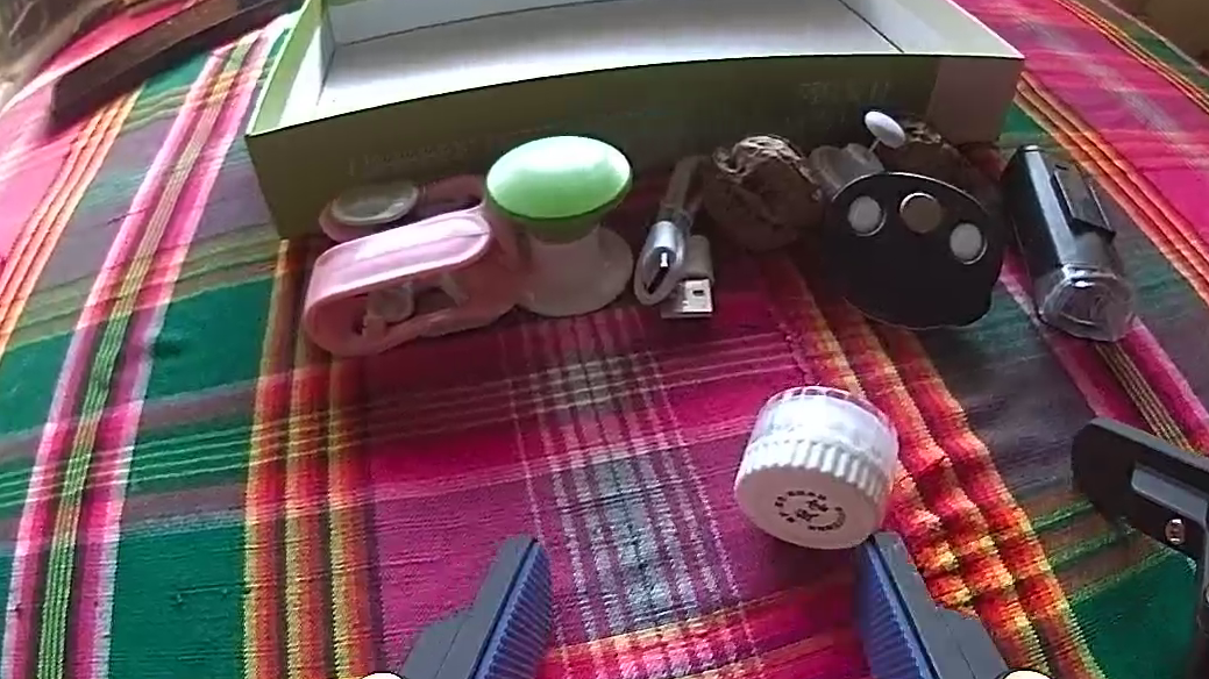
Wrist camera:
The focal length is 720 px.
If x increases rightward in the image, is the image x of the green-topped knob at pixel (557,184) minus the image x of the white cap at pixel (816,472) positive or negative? negative
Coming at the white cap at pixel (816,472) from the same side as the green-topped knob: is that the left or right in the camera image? left
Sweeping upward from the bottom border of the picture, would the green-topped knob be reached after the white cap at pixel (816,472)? yes
